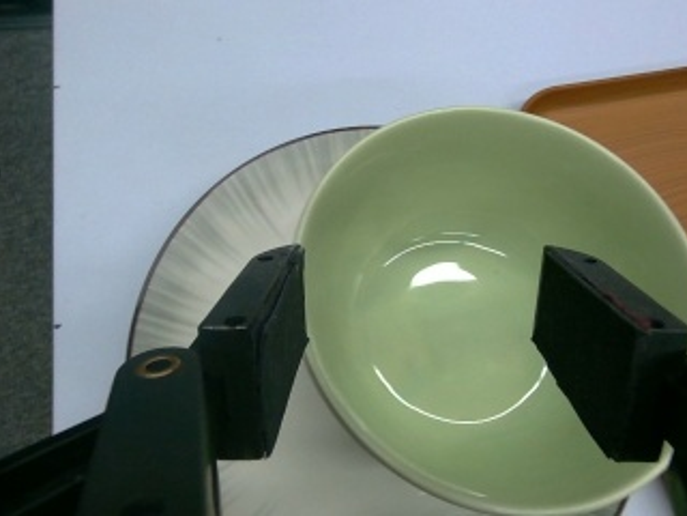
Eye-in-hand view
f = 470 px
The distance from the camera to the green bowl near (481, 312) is 7 inches.
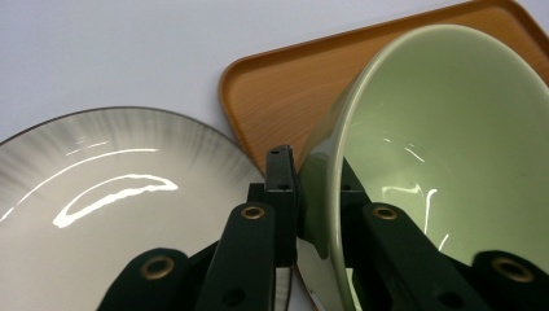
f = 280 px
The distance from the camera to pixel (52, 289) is 6 inches.
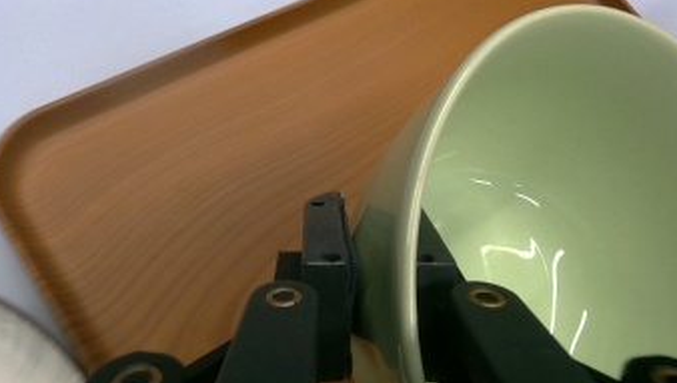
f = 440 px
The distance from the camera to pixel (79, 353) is 6 inches.
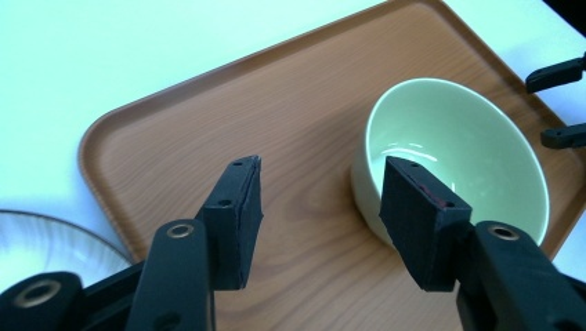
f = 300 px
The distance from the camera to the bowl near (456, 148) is 9 inches.
